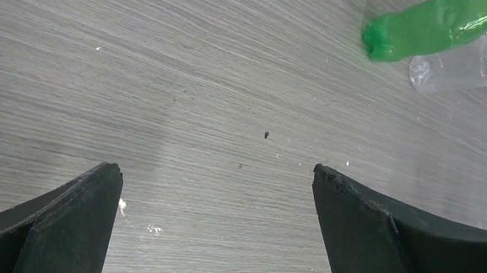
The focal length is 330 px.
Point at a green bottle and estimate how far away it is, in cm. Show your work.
Location: (451, 20)
Edges: (422, 2), (438, 51)
Size in pixels = sqrt((438 - 422)^2 + (51 - 2)^2) = 52 px
True size: about 5.7 cm
Depth = focal length * true size / size in pixels = 330 * 5.7 / 52 = 36.2 cm
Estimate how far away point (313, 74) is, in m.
0.382
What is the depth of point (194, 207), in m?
0.304
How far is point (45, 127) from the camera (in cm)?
24.2
